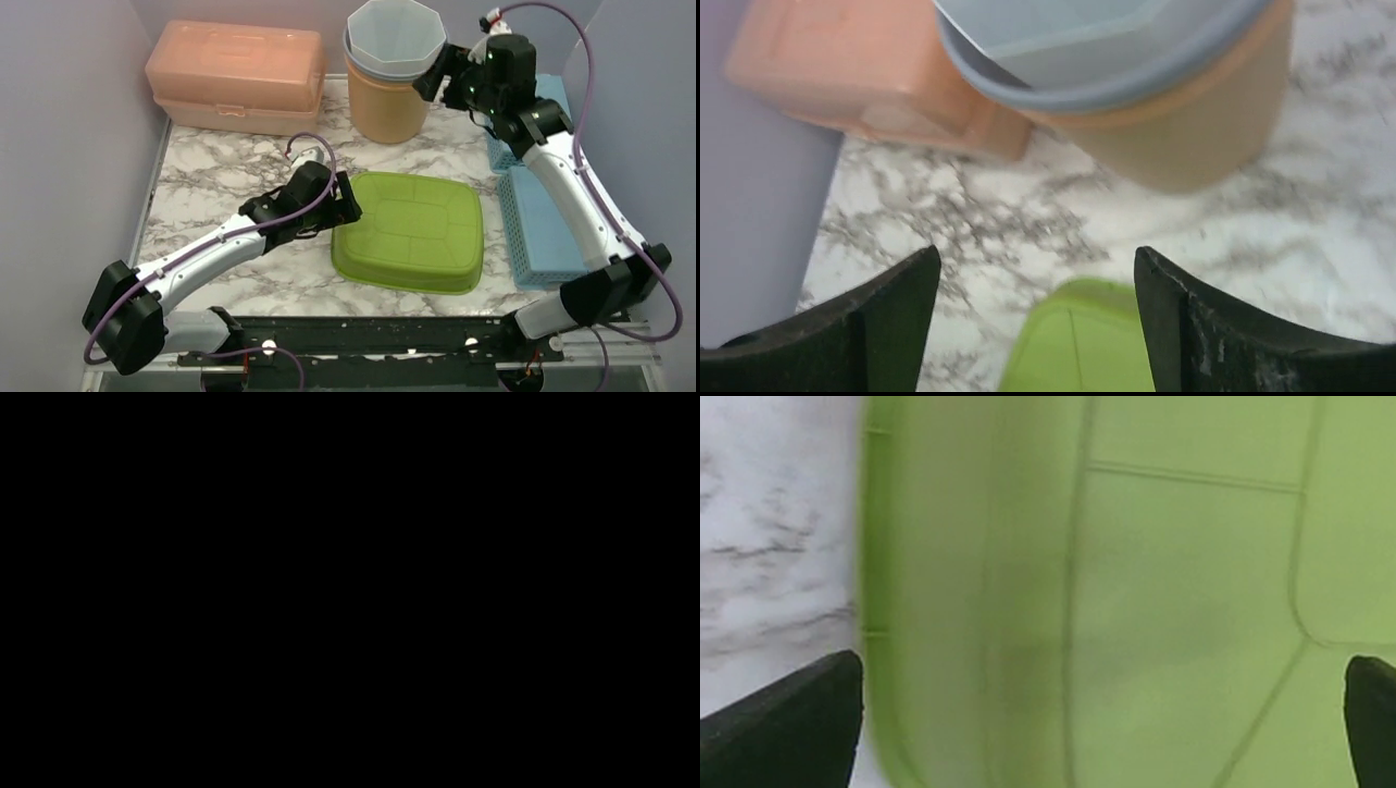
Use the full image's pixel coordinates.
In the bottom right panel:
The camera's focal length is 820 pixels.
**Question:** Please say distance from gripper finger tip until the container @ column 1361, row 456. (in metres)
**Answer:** Approximately 0.110 m.

